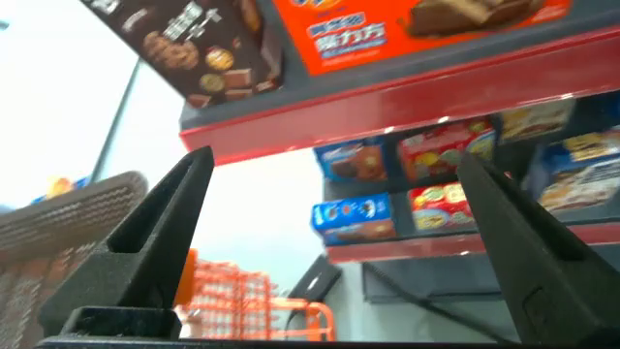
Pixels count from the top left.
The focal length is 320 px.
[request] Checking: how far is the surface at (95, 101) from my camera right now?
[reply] 165.4 cm
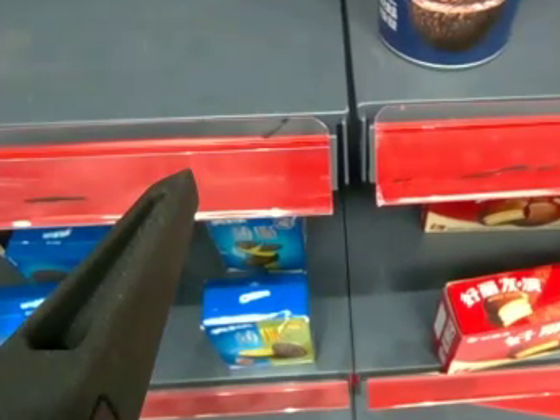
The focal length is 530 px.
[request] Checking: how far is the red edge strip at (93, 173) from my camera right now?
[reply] 25.3 cm
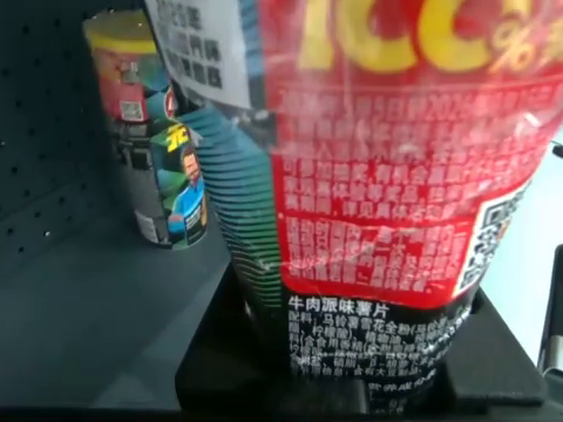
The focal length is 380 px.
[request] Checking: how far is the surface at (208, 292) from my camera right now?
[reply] 34.1 cm
